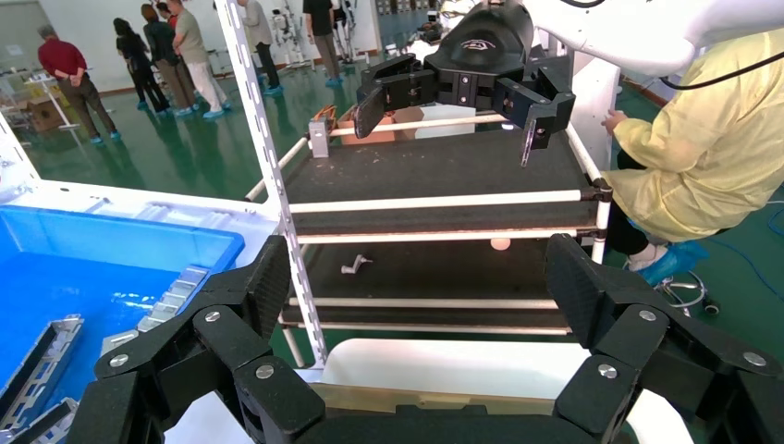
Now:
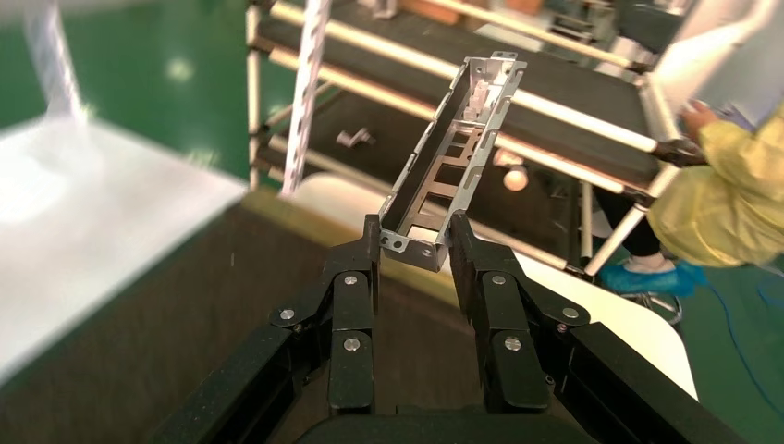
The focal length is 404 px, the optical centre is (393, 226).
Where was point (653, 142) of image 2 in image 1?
[578, 192]
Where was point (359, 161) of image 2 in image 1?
[365, 283]
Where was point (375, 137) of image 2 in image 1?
[371, 258]
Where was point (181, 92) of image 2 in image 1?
hidden
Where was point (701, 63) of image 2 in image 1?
[605, 81]
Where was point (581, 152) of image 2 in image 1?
[530, 219]
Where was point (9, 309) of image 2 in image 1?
out of view
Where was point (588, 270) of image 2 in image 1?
hidden
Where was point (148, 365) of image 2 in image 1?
out of view
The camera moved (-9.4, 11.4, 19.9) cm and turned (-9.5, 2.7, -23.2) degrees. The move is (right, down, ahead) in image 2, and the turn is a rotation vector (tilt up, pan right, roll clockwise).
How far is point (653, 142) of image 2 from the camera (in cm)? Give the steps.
Match in image 1: (578, 192)
Lens distortion: small
Corrected for the turn = (578, 192) rotated by (9.5, -2.7, 23.2) degrees = (570, 199)
Parallax in x = 570 - 653 = -83 px
Pixels from centre = 570 - 393 = 177 px
Depth = (focal length * move right - pixels from centre * move ahead) / parallax = (404 * (-9.4) - 177 * 19.9) / (-83) = (-3797.6 - 3522.3) / (-83) = -7319.9 / (-83) = 88.2 cm
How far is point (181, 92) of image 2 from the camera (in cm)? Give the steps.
Match in image 1: hidden, so can't triangulate
Depth by eye ≈ 193.2 cm
